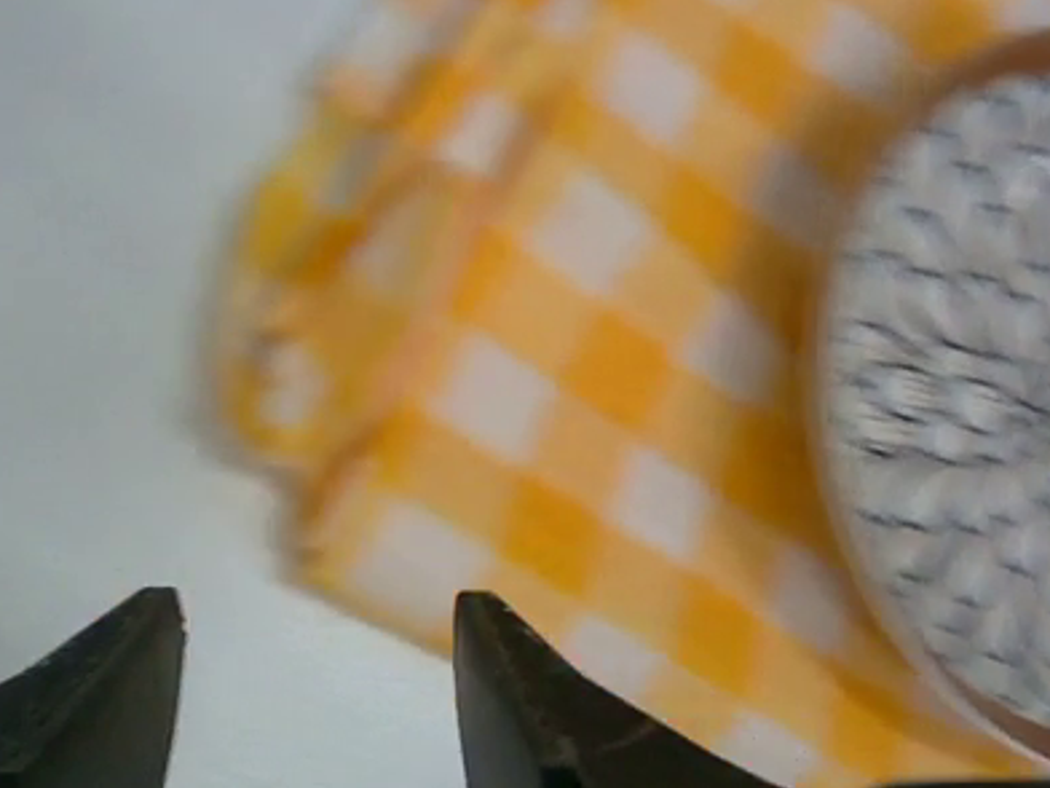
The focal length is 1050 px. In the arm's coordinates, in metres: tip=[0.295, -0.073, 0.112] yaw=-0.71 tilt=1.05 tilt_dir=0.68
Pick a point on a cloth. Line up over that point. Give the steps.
Cloth: at (531, 253)
Spot straight below the gripper: (219, 623)
Gap right in the image: about 0.074 m
Gap up in the image: about 0.090 m
Image right, in the arm's axes = (cos(yaw), sin(yaw)) = (cos(-0.71), sin(-0.71)) = (0.758, -0.652)
Image up, in the arm's axes = (-sin(yaw), cos(yaw)) = (0.652, 0.758)
Move = gap right * image right + gap up * image up = 0.074 * (0.758, -0.652) + 0.090 * (0.652, 0.758) = (0.115, 0.020) m
Goal = tip + move = (0.295, -0.073) + (0.115, 0.020) = (0.410, -0.053) m
Distance to move = sqrt(0.115^2 + 0.020^2) = 0.117 m
Lined up already (within 0.02 m)? 0.117 >= 0.02, so no
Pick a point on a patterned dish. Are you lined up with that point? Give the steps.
Patterned dish: at (1019, 408)
Spot straight below the gripper: (219, 623)
Gap right in the image: about 0.232 m
Gap up in the image: about 0.061 m
Image right, in the arm's axes = (cos(yaw), sin(yaw)) = (cos(-0.71), sin(-0.71)) = (0.758, -0.652)
Image up, in the arm's axes = (-sin(yaw), cos(yaw)) = (0.652, 0.758)
Move = gap right * image right + gap up * image up = 0.232 * (0.758, -0.652) + 0.061 * (0.652, 0.758) = (0.216, -0.105) m
Goal = tip + move = (0.295, -0.073) + (0.216, -0.105) = (0.511, -0.178) m
Distance to move = sqrt(0.216^2 + (-0.105)^2) = 0.240 m
Lined up (within 0.02 m)? 0.240 >= 0.02, so no
